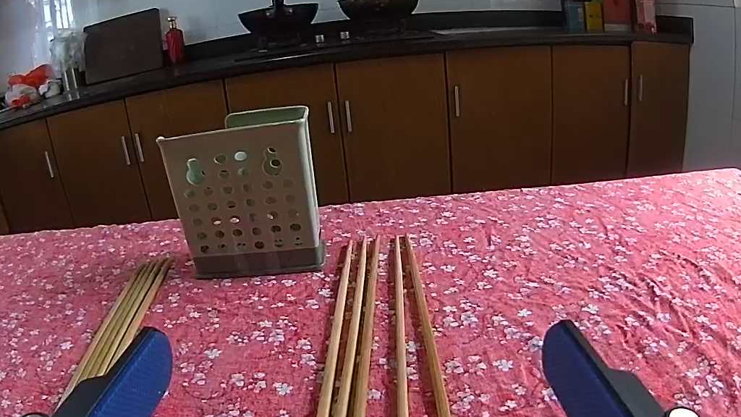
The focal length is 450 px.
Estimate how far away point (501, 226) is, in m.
0.456
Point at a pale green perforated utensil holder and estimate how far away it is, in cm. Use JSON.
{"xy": [247, 194], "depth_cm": 38.0}
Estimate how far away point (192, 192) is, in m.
0.380
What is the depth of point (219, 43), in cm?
187.2
